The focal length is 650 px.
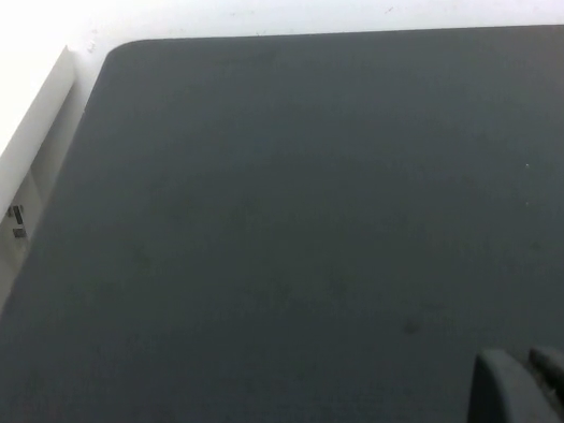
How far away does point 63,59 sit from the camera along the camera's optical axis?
0.571 metres

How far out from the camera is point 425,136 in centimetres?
44.0

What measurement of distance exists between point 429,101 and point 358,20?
0.149m

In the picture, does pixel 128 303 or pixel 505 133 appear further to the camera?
pixel 505 133

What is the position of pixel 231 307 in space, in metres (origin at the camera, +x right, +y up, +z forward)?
(-0.025, -0.048, 0.324)

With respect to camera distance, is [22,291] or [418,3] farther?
[418,3]

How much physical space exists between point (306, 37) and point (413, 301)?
31.5 cm

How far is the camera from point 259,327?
31.3 cm

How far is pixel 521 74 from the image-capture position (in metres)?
0.502

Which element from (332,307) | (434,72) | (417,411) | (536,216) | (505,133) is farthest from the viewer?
(434,72)

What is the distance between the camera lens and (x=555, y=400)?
91 mm

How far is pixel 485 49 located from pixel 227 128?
22.9 cm

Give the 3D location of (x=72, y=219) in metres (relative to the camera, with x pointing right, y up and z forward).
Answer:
(-0.124, -0.005, 0.381)

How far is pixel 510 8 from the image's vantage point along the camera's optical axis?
0.588 meters

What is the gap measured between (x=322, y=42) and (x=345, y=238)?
25.3 centimetres

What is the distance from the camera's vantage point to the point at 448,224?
14.50 inches

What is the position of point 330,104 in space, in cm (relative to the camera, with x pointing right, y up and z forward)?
(3.5, 7.8, 47.6)

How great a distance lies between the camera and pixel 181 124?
0.462m

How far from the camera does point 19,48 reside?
0.590 m

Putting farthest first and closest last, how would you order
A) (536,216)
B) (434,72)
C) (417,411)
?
(434,72) → (536,216) → (417,411)

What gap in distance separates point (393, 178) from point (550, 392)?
0.315 metres

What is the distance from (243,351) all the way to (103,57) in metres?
0.390

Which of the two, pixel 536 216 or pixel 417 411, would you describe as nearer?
pixel 417 411
